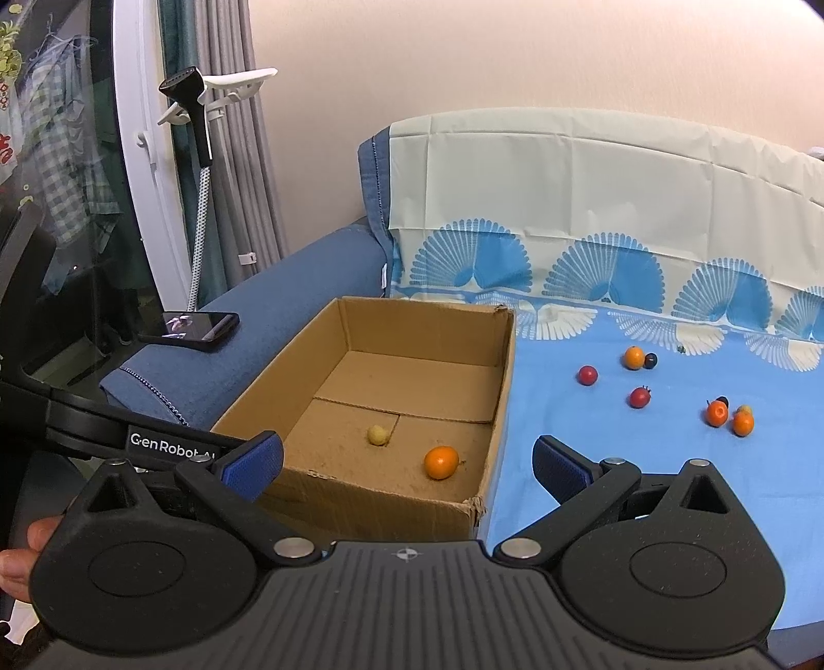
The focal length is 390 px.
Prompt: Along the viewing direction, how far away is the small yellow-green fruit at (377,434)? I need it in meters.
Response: Roughly 0.476 m from the viewpoint.

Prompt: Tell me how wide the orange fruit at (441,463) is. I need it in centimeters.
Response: The orange fruit at (441,463): about 4.0 cm.

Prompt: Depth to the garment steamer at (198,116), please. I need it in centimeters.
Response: Estimated at 70.0 cm.

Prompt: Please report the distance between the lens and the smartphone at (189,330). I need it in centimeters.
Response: The camera is 47.0 cm from the smartphone at (189,330).

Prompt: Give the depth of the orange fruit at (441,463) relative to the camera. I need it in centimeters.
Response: The camera is 40.8 cm from the orange fruit at (441,463).

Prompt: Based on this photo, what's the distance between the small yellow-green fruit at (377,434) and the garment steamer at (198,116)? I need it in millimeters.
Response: Roughly 836 mm in a straight line.

